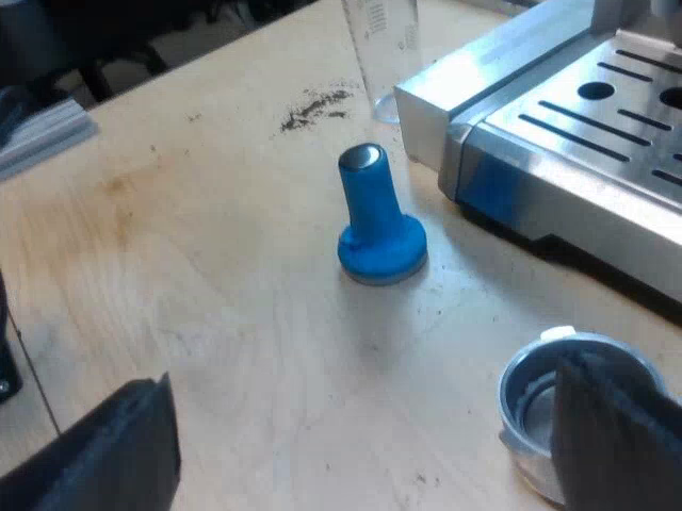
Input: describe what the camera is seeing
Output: A blue tamper stands on a light wooden table next to a metal machine with a drip tray, with a round metal cup at lower right and dark grounds scattered near the back.
Input: How far from the camera would you say the spot at pixel column 524, row 400 is? No need to be exact.
Output: The spot at pixel column 524, row 400 sits about 11 in away.
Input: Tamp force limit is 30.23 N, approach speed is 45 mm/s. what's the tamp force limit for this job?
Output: 30.23 N
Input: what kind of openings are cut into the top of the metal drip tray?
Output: long slots and round holes
Input: For this image, determine the depth of the table at pixel column 213, row 266. No need to be exact.
Output: The table at pixel column 213, row 266 sits about 16 in away.
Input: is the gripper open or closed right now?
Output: open
Input: what is distance between the table at pixel column 213, row 266 and the spot at pixel column 524, row 400
No need to be exact.
Output: I'd say 8 in.
